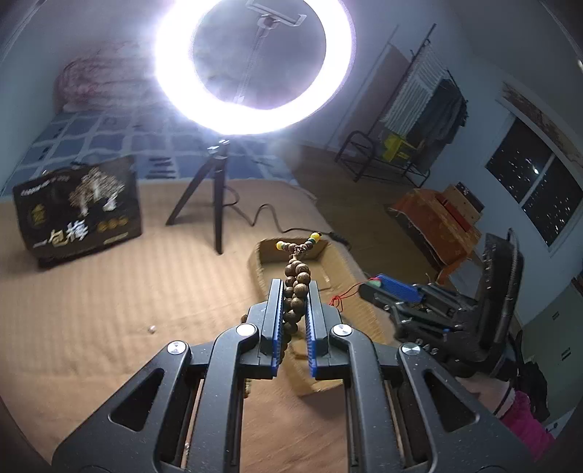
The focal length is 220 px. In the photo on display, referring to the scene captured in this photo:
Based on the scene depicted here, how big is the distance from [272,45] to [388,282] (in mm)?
329

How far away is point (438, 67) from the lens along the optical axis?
132.5cm

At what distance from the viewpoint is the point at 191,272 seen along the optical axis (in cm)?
35.0

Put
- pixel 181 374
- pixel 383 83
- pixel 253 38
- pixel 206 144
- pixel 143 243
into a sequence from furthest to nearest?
pixel 383 83 → pixel 206 144 → pixel 143 243 → pixel 253 38 → pixel 181 374

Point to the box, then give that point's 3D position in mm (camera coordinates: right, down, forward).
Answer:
(257, 269), at (-53, 61, 339)

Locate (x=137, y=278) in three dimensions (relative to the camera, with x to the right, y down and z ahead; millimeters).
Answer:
(-248, 78, 293)

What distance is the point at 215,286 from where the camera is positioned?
0.353 meters

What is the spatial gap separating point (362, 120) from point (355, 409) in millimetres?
2445

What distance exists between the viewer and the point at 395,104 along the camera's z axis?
153.1cm

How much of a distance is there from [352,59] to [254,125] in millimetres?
179

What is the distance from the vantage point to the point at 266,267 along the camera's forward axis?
41.7 centimetres

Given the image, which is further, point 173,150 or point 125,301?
point 173,150

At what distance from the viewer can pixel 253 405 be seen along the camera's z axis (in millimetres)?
236

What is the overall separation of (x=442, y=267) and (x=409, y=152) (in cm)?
128.5

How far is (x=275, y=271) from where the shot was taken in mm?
418

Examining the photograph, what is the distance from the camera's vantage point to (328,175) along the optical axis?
172.5cm

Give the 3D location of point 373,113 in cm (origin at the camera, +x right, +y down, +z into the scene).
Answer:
(85.5, -122.5, 203.4)

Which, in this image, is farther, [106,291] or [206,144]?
[206,144]
